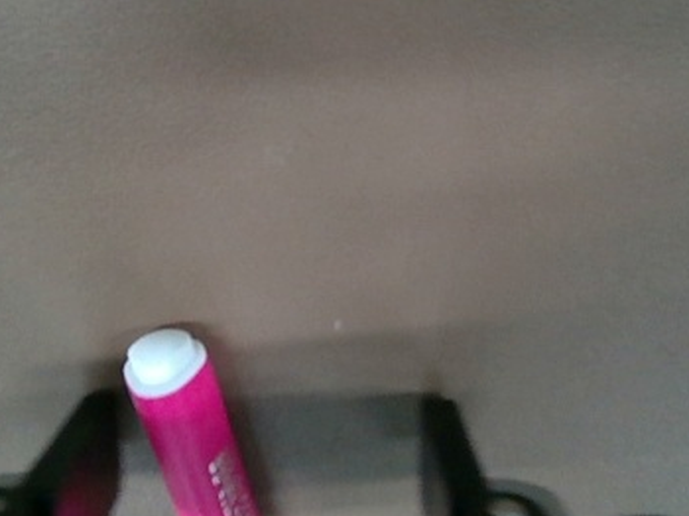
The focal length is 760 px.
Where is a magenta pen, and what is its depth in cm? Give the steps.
Position in the image: (209, 483)
Endpoints: (169, 497), (247, 471)
Size in pixels = √((247 − 169)² + (497 − 471)²) = 82 px
True size ≈ 1.6 cm
Distance = focal length × true size ÷ size in pixels = 760 × 1.6 ÷ 82 = 14.8 cm
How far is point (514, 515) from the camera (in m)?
0.111
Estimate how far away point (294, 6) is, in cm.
12.1
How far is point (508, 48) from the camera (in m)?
0.124
